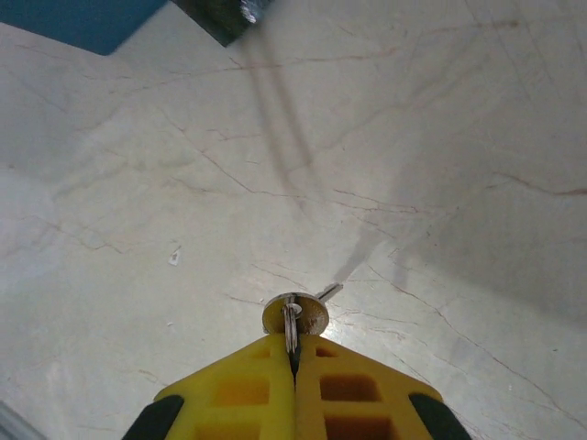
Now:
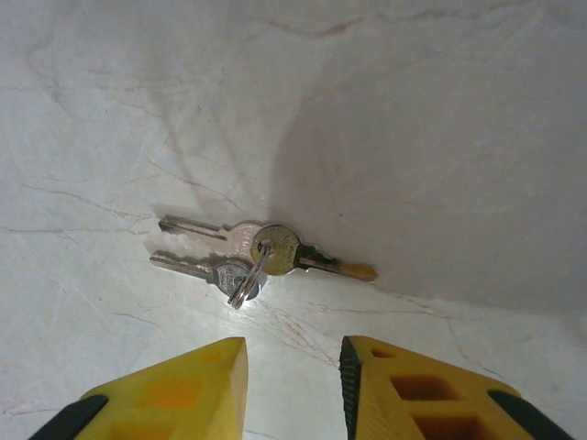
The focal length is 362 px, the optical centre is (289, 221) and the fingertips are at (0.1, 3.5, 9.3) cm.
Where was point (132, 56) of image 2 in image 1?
[376, 185]
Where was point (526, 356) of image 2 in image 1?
out of view
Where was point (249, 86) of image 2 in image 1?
[480, 224]
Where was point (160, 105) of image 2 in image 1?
[392, 226]
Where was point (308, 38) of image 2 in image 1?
[548, 195]
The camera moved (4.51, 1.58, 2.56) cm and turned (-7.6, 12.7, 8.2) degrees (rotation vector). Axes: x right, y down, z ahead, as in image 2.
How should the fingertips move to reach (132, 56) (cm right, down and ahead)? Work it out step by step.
In image 1: (376, 185)
Lens distortion: small
Corrected for the turn = (376, 185) rotated by (7.6, -12.7, -8.2) degrees = (286, 131)
Parallax in x = 286 - 132 = 154 px
Pixels from centre = 286 - 289 = -3 px
Depth = (focal length * move right - pixels from centre * move ahead) / parallax = (362 * 4.51 - (-3) * 2.56) / 154 = (1632.62 - (-7.68)) / 154 = 1640.3 / 154 = 10.7 cm
Right of the camera = (x - centre x) * depth / focal length = (132 - 289) * 10.7 / 362 = -4.6 cm
Down from the camera = (y - centre y) * depth / focal length = (56 - 221) * 10.7 / 362 = -4.9 cm
From the fingertips = (right, down, depth) - fingertips = (-4.6, -4.9, 10.7) - (0.1, 3.5, 9.3) = (-4.7, -8.4, 1.4) cm
If I closed now, would that point be between the fingertips? no
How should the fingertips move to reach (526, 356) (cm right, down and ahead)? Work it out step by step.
In image 1: out of view, so can't triangulate
Depth: about 10.9 cm
Right of the camera = (x - centre x) * depth / focal length = (526 - 289) * 10.9 / 362 = 7.1 cm
Down from the camera = (y - centre y) * depth / focal length = (356 - 221) * 10.9 / 362 = 4.1 cm
From the fingertips = (right, down, depth) - fingertips = (7.1, 4.1, 10.9) - (0.1, 3.5, 9.3) = (7.0, 0.6, 1.6) cm
If I closed now, would that point be between the fingertips? no
